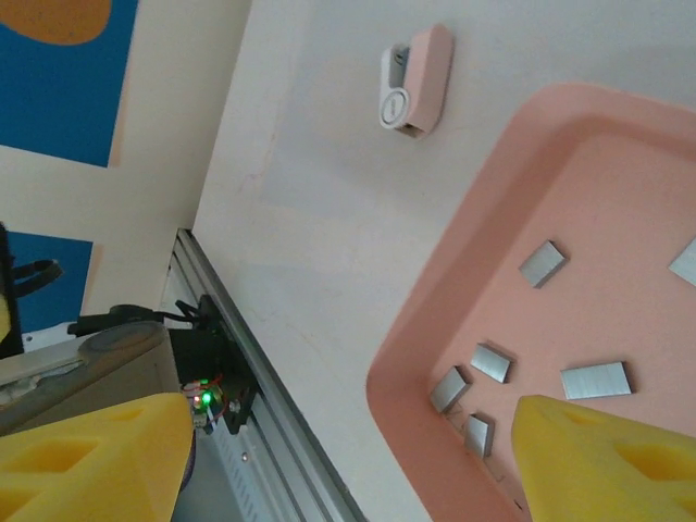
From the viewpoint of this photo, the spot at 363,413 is 29.5 centimetres away.
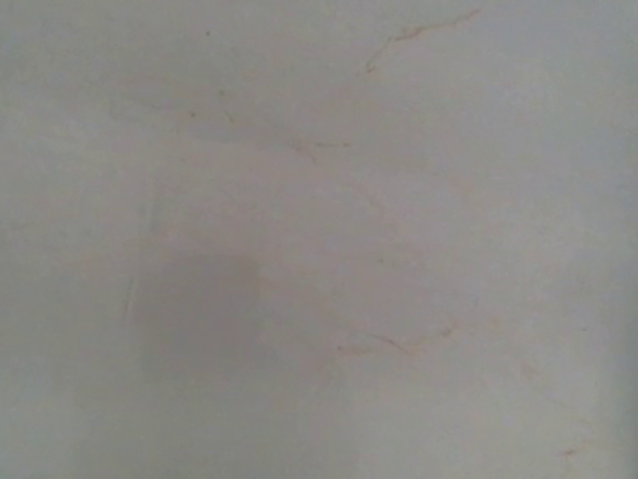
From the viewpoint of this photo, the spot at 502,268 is 16.5 centimetres away.
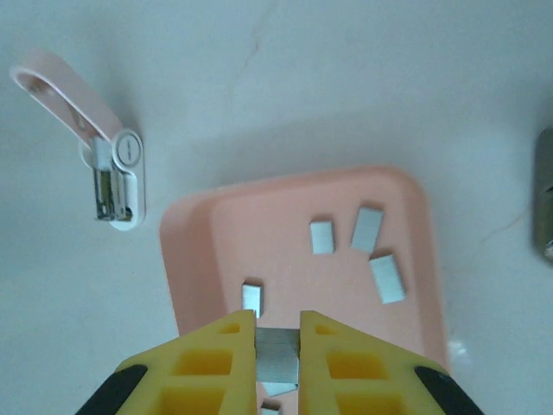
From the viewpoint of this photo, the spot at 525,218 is 16.3 centimetres away.
